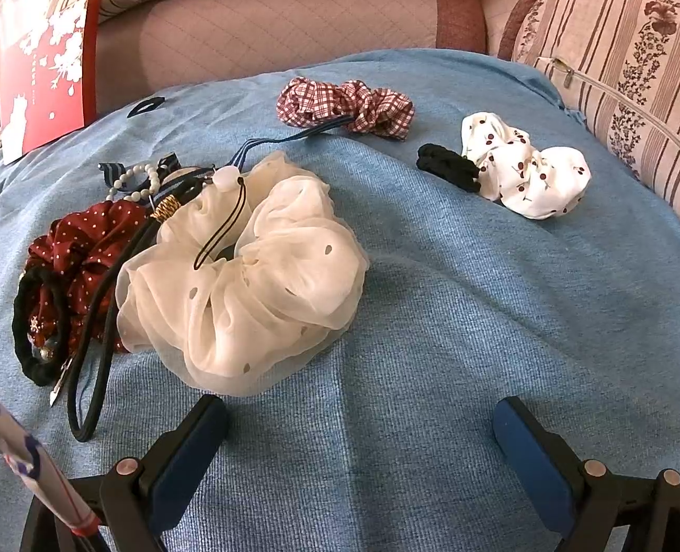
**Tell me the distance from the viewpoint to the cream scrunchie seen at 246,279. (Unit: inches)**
Approximately 3.9 in

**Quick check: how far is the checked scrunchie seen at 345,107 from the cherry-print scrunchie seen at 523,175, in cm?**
Approximately 11.4 cm

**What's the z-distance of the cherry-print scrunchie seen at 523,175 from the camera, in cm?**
Approximately 13.9 cm

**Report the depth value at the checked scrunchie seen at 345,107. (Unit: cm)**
Approximately 18.4 cm

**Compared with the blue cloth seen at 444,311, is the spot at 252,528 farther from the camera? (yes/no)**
No

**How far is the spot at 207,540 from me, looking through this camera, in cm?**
Approximately 7.1 cm

